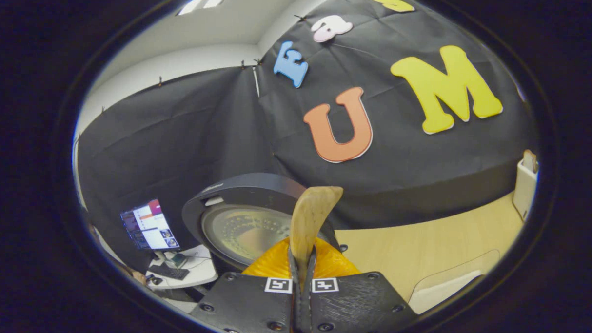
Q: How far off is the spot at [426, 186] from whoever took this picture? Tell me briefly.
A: The spot at [426, 186] sits 41.9 centimetres from the camera.
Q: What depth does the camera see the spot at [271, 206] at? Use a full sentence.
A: The estimated depth of the spot at [271, 206] from the camera is 14.9 centimetres.
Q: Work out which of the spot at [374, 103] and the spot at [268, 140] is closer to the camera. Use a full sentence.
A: Of the spot at [374, 103] and the spot at [268, 140], the lower depth value goes to the spot at [374, 103].
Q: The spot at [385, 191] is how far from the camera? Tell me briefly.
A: The spot at [385, 191] sits 54.6 centimetres from the camera.
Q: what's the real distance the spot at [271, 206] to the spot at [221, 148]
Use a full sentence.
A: The distance separating the spot at [271, 206] and the spot at [221, 148] is roughly 93.6 centimetres.
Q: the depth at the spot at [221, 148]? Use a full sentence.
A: Seen from the camera, the spot at [221, 148] lies at a depth of 94.8 centimetres.
